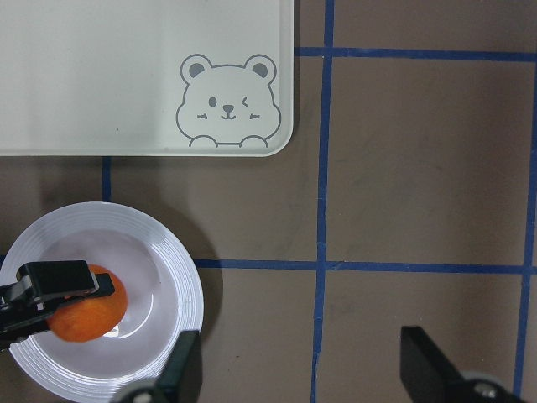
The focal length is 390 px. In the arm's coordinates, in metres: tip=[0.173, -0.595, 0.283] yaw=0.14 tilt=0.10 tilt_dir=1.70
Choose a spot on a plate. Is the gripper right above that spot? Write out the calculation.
Plate: at (111, 235)
Going straight down, the gripper lands at: (281, 250)
Gap right in the picture ~ -0.184 m
Gap up in the picture ~ 0.025 m
Picture right, in the arm's axes = (cos(yaw), sin(yaw)) = (cos(0.14), sin(0.14)) = (0.990, 0.140)
Picture up, in the arm's axes = (-sin(yaw), cos(yaw)) = (-0.140, 0.990)
Move = gap right * picture right + gap up * picture up = -0.184 * (0.990, 0.140) + 0.025 * (-0.140, 0.990) = (-0.186, -0.001) m
Goal = tip + move = (0.173, -0.595) + (-0.186, -0.001) = (-0.013, -0.596) m
Distance to move = sqrt((-0.186)**2 + (-0.001)**2) = 0.186 m
Lined up (within 0.02 m)? 0.186 >= 0.02, so no
